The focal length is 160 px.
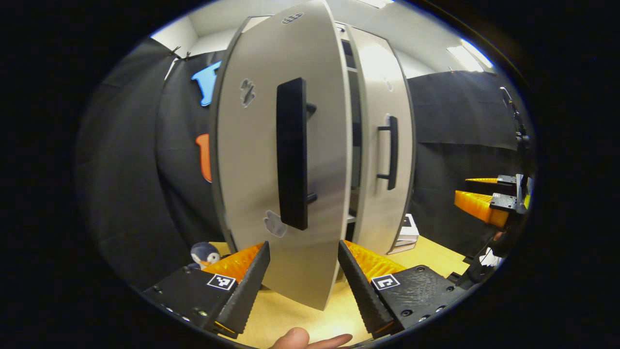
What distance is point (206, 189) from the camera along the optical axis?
0.695 m

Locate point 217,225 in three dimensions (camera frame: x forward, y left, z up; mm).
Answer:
(747, 529, -327)

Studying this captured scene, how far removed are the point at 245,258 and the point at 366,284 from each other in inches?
4.00

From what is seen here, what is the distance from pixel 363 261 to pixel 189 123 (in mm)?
926

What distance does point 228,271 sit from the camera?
8.7 cm

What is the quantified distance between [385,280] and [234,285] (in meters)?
0.100

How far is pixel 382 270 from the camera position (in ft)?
0.285

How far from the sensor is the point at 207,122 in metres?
0.636

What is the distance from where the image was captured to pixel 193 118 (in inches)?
23.63

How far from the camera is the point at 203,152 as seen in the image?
0.657 meters

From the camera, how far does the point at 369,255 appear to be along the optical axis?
0.368 feet

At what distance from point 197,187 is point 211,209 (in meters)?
0.156

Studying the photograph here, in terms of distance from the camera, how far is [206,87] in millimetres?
572

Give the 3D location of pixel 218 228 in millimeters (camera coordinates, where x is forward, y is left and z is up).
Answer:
(751, 532, -350)

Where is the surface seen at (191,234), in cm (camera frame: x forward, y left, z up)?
(68.6, 72.1, -40.7)

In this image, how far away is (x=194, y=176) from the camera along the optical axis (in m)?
0.659

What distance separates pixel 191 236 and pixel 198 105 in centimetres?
87.1
